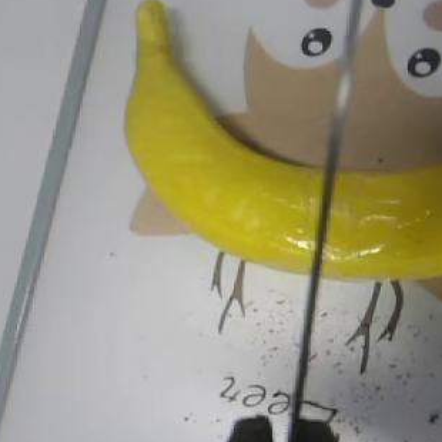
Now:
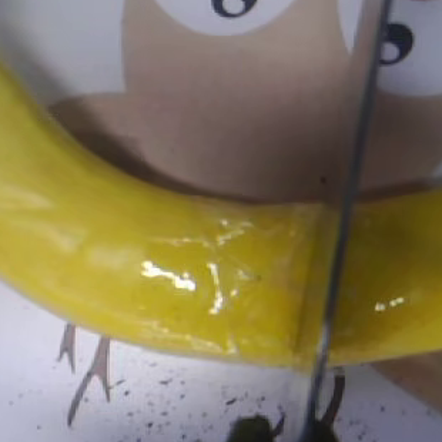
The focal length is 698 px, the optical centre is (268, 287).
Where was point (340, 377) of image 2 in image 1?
[399, 292]
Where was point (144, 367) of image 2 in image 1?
[266, 292]
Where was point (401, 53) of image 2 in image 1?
[432, 68]
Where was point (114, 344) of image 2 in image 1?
[246, 276]
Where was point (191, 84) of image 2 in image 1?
[289, 103]
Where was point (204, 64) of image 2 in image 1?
[297, 89]
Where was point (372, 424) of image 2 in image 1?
[424, 326]
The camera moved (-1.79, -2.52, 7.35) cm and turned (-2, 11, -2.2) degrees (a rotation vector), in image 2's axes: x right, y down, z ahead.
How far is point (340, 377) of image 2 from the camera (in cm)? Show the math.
Same point in image 1: (399, 292)
Lens distortion: small
Corrected for the turn = (399, 292) rotated by (2, -11, 2.2) degrees = (264, 270)
Disparity in y = 270 - 377 = -107 px
Pixels from centre = 270 - 287 = -17 px
Depth = (focal length · move down - pixels from centre · move ahead) / disparity = (698 · (-2.52) - (-17) · 7.35) / (-107) = (-1758.96 - (-124.95)) / (-107) = -1634.01 / (-107) = 15.3 cm
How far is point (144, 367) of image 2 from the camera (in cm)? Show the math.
Same point in image 1: (266, 292)
Lens distortion: small
Corrected for the turn = (266, 292) rotated by (2, -11, 2.2) degrees = (131, 265)
Disparity in y = 265 - 367 = -102 px
Pixels from centre = 265 - 287 = -22 px
Depth = (focal length · move down - pixels from centre · move ahead) / disparity = (698 · (-2.52) - (-22) · 7.35) / (-102) = (-1758.96 - (-161.7)) / (-102) = -1597.26 / (-102) = 15.7 cm
